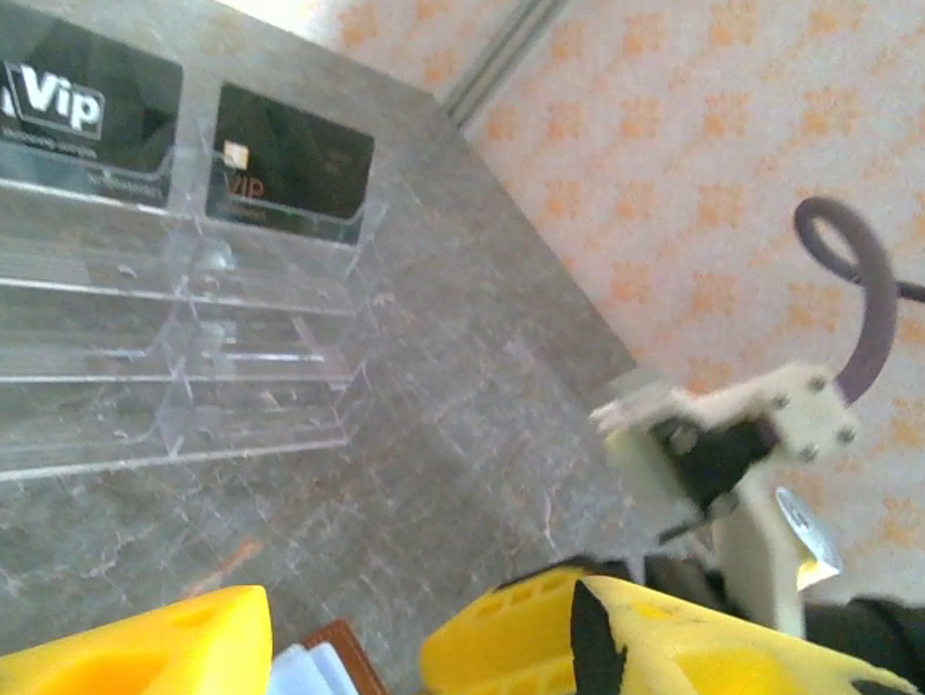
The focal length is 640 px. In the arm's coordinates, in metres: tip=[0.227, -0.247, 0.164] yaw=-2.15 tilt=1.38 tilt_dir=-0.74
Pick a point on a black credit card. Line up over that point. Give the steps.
Black credit card: pixel (289, 168)
Where the gripper would land: below the picture
Gap right in the picture ≈ -0.032 m
Gap up in the picture ≈ 0.226 m
Picture right, in the arm's axes = (cos(yaw), sin(yaw)) = (cos(-2.15), sin(-2.15)) = (-0.547, -0.837)
Picture up, in the arm's axes = (-sin(yaw), cos(yaw)) = (0.837, -0.547)
Move = gap right * picture right + gap up * picture up = -0.032 * (-0.547, -0.837) + 0.226 * (0.837, -0.547) = (0.207, -0.097) m
Target = tip + move = (0.227, -0.247) + (0.207, -0.097) = (0.434, -0.344) m
Length of the move = sqrt(0.207^2 + (-0.097)^2) = 0.229 m
Already lined up (within 0.02 m)? 0.229 >= 0.02, so no
